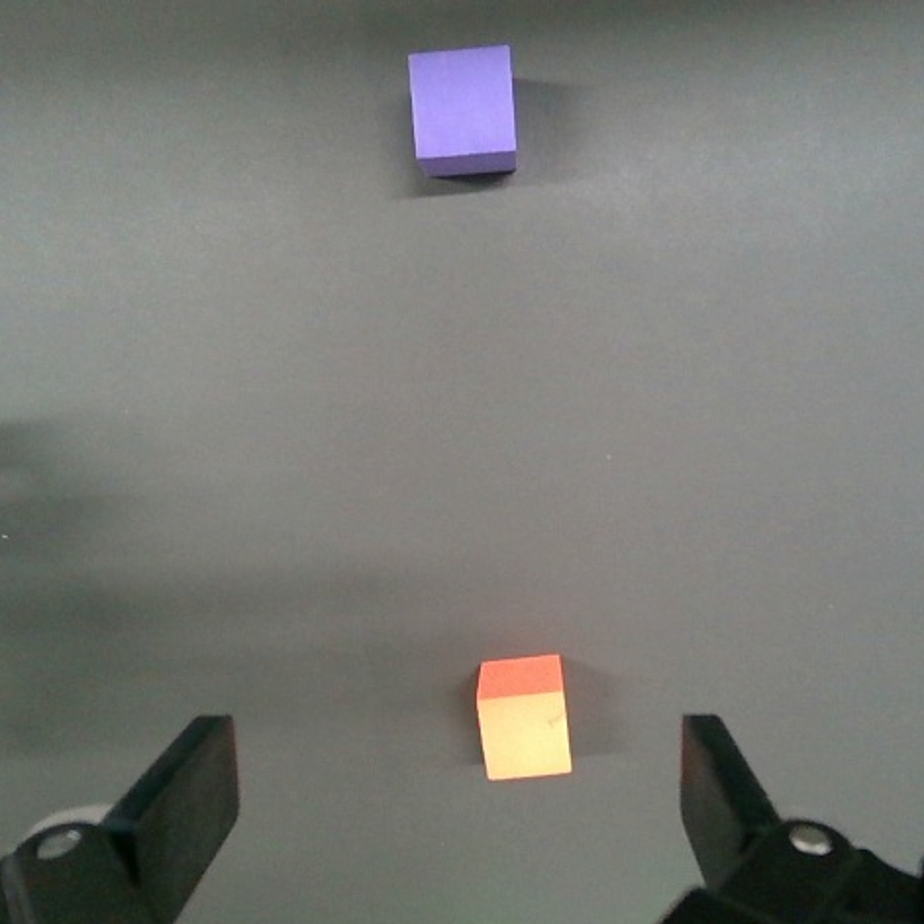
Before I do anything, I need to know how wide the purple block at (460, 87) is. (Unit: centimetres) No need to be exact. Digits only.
6

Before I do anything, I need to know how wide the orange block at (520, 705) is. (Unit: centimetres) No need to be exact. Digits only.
6

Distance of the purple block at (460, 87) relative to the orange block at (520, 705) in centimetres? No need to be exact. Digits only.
40

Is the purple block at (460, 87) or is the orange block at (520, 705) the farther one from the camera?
orange block

